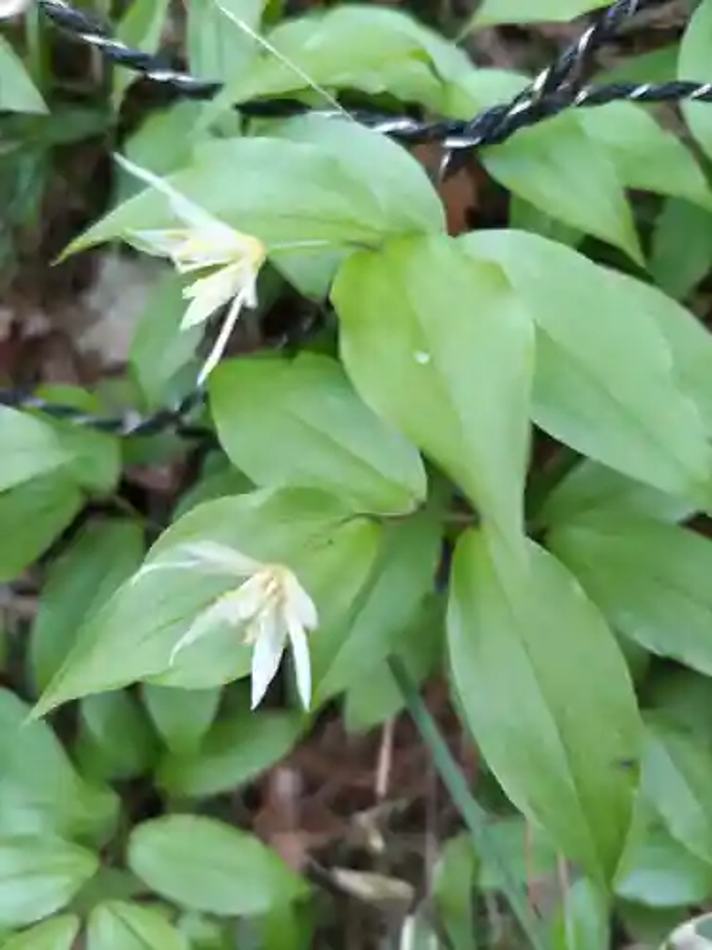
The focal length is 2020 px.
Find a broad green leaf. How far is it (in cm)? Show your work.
Position in the image: (287, 196)
Endpoints: (71, 246), (431, 189)
Size in the image = sqrt((431 - 71)^2 + (246 - 189)^2) = 364 px
Real size: about 5.8 cm
Distance = focal length * real size / size in the image = 2020 * 5.8 / 364 = 32.2 cm
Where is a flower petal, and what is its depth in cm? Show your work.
Position in the image: (223, 337)
Endpoints: (200, 384), (245, 289)
Size in the image = sqrt((245 - 200)^2 + (384 - 289)^2) = 105 px
Real size: about 1.6 cm
Distance = focal length * real size / size in the image = 2020 * 1.6 / 105 = 30.8 cm
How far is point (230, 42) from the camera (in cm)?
36.7
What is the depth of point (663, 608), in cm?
34.8
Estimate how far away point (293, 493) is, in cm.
32.8
